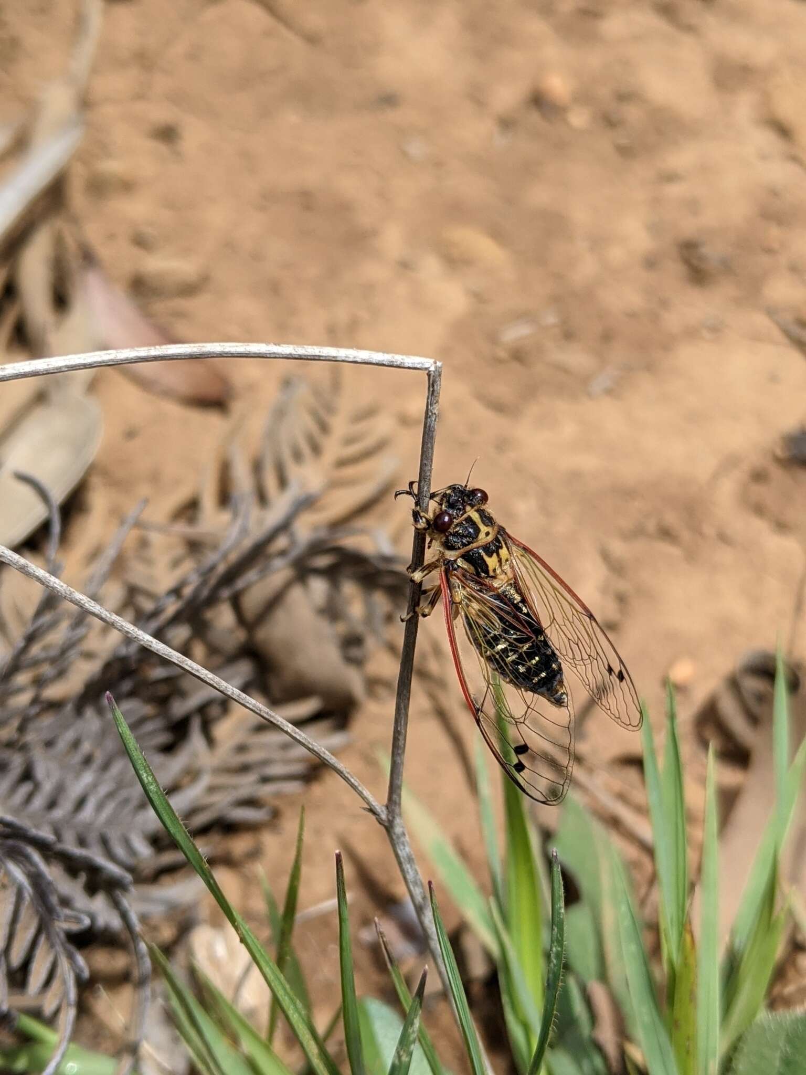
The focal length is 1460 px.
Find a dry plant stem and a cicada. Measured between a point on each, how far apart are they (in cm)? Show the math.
Dry plant stem: pixel (403, 697), depth ≈ 10.3 cm
Cicada: pixel (518, 641), depth ≈ 13.1 cm
Offset across the image ≈ 1.1 cm
Depth offset = 13.1 − 10.3 = 2.8 cm
Distance = √(offset across the image² + depth offset²) = √(1.1² + 2.8²) = 3.0 cm
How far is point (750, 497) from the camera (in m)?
0.192
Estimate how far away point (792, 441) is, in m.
0.196
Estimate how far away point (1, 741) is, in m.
0.152
